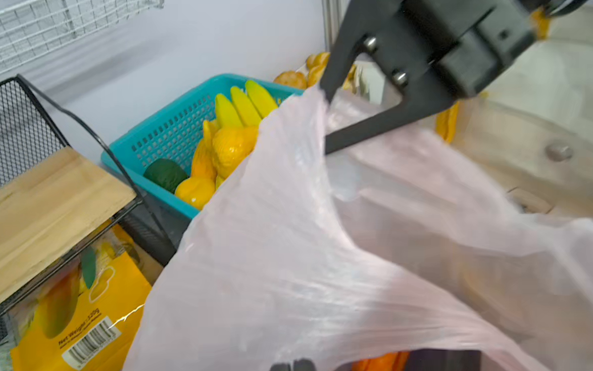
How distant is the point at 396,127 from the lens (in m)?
0.174

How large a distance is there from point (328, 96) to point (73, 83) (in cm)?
45.8

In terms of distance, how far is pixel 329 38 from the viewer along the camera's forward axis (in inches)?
32.44

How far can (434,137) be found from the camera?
6.83 inches

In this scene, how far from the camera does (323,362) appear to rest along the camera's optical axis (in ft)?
0.436

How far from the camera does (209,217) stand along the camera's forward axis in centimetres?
16.2

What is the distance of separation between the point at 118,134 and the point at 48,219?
27.7cm

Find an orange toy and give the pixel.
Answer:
(382,370)

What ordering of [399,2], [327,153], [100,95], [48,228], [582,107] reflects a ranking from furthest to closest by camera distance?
[100,95] → [582,107] → [48,228] → [327,153] → [399,2]

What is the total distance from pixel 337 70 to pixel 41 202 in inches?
12.20

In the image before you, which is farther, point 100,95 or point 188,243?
point 100,95

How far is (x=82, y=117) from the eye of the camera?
497 millimetres

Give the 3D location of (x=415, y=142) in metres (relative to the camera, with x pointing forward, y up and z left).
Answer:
(0.175, 0.020, -0.060)

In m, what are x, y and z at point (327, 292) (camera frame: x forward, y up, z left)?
(0.139, -0.041, -0.012)

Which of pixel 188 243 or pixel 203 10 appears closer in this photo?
pixel 188 243

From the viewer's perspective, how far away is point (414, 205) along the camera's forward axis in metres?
0.176

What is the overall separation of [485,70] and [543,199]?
17.0 centimetres

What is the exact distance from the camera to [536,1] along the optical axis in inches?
5.99
